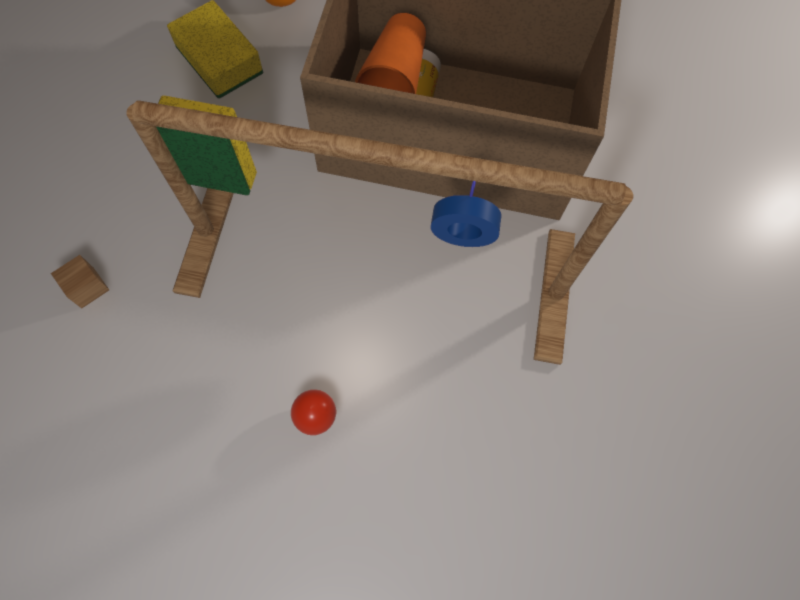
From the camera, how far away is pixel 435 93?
832mm

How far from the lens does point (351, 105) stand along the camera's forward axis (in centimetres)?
65.5

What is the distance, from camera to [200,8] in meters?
0.827

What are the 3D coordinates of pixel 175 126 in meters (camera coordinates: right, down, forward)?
(-0.187, -0.145, 0.537)

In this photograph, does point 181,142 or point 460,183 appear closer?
point 181,142

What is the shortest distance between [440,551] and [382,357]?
0.681 ft

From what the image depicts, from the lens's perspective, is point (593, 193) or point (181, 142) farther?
point (181, 142)

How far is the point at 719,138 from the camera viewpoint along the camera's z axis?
0.818 meters

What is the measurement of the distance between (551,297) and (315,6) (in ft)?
1.699

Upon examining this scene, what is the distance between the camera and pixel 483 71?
843 millimetres

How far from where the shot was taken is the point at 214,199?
2.495ft

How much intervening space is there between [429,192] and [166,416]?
392mm

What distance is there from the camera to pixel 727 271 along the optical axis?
0.752 meters

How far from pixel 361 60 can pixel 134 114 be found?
0.391m

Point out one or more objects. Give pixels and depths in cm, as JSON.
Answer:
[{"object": "sponge", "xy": [209, 153], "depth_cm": 58.4}, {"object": "block", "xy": [80, 281], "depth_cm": 69.5}]

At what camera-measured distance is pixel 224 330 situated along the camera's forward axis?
0.716 m

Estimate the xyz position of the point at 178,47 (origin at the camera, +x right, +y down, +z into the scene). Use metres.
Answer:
(-0.289, -0.329, 0.838)

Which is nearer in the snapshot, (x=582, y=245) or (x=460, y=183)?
(x=582, y=245)
